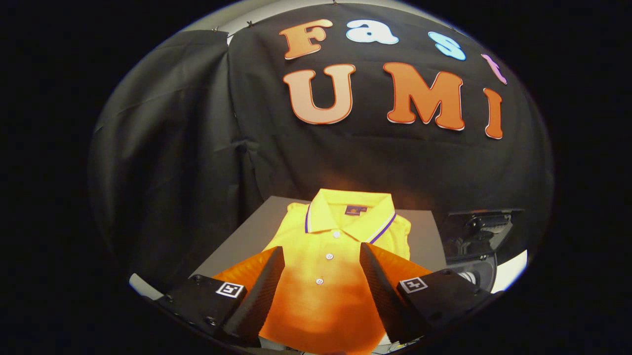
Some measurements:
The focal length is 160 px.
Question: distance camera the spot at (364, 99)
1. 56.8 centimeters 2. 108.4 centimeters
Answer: 1.

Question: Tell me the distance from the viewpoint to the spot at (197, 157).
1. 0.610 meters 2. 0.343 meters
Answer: 1.

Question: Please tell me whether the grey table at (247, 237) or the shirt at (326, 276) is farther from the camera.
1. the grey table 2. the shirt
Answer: 1.

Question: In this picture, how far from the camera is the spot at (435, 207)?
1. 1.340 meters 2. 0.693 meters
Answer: 2.

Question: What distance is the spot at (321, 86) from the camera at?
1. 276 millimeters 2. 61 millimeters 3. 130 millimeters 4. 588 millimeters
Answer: 4.

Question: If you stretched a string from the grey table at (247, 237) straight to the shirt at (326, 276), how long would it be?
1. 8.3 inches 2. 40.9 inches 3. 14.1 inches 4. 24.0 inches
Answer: 1.

